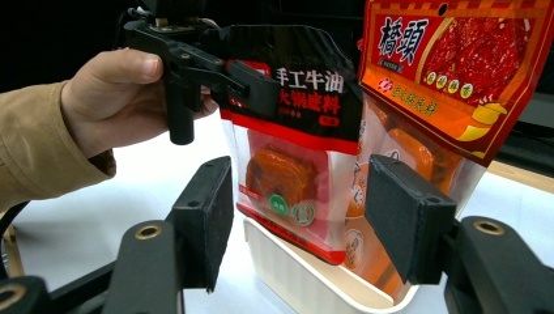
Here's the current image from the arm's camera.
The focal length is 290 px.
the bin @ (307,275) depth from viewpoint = 19.0 centimetres
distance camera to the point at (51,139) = 25.5 centimetres
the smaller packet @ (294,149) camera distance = 18.4 centimetres
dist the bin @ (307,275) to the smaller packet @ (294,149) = 8.5 centimetres
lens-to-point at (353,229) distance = 25.4 centimetres
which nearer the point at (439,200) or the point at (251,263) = the point at (439,200)
